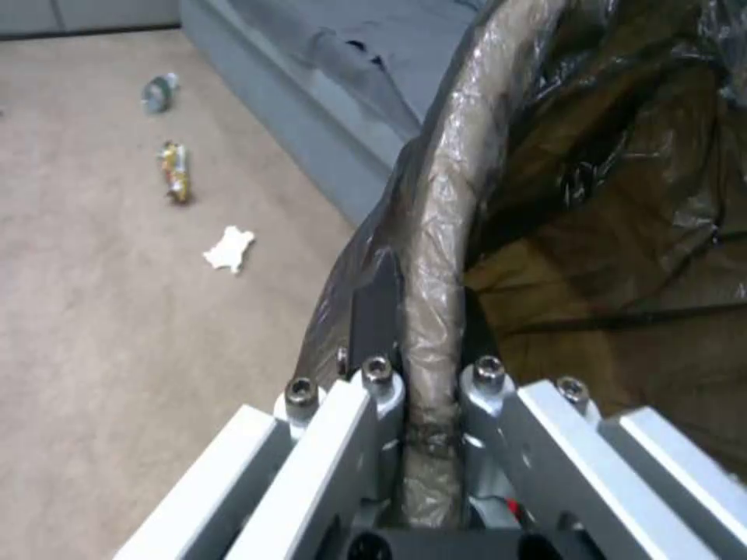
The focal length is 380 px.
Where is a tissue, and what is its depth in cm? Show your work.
Position in the image: (230, 248)
Edge pixels: (218, 268), (238, 228)
Size in the image = √((238 − 218)² + (268 − 228)²) = 45 px
True size ≈ 9.5 cm
Distance from the camera = focal length × true size ÷ size in the image = 380 × 9.5 ÷ 45 = 80.2 cm
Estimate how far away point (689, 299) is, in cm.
20.4
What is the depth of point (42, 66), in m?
1.18
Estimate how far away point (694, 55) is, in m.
0.16
